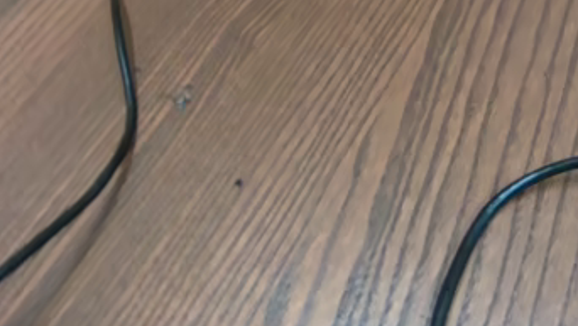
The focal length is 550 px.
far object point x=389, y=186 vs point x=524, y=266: Point x=389, y=186
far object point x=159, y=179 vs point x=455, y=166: Point x=159, y=179
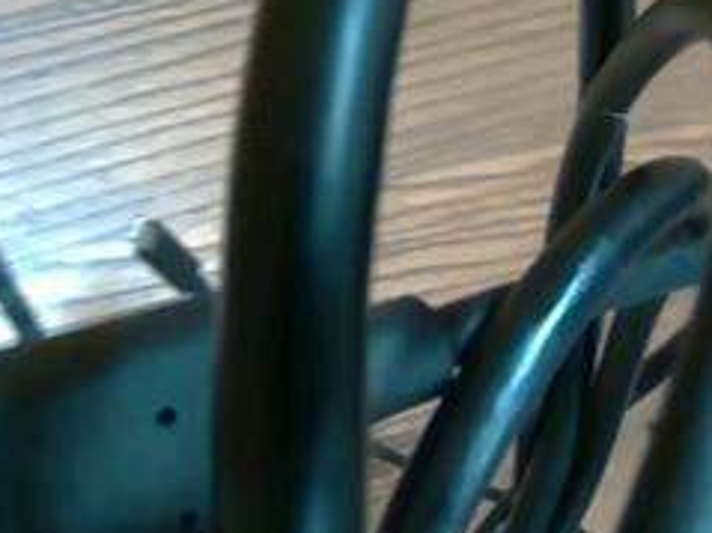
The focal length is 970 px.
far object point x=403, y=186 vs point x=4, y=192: Point x=403, y=186
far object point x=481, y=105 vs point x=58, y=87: Point x=481, y=105
